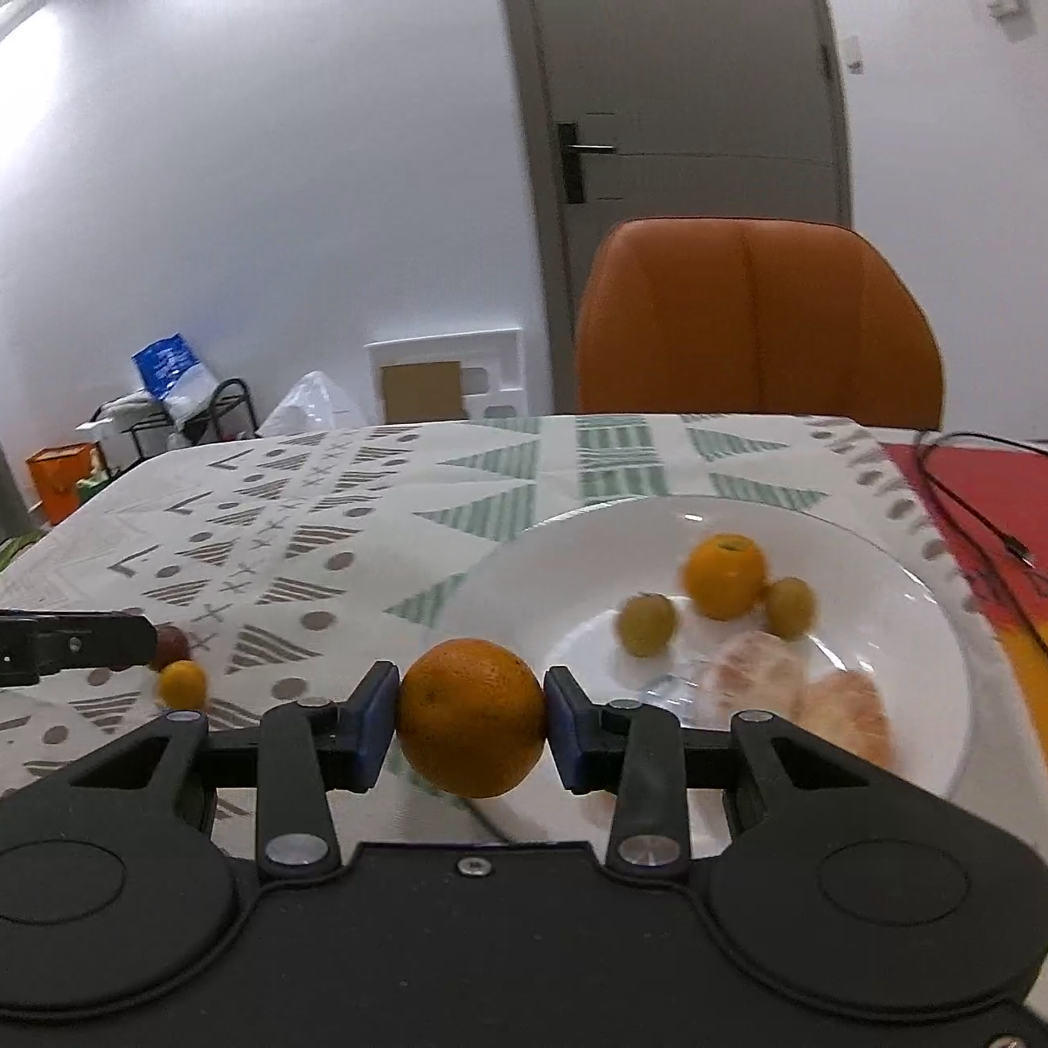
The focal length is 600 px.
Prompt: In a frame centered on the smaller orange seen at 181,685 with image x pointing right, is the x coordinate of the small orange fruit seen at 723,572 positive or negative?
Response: positive

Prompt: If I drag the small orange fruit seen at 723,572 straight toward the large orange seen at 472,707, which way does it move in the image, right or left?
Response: left

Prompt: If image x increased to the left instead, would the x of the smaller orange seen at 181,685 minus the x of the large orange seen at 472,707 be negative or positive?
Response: positive

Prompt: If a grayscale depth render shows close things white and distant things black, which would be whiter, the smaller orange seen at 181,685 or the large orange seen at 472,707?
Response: the large orange

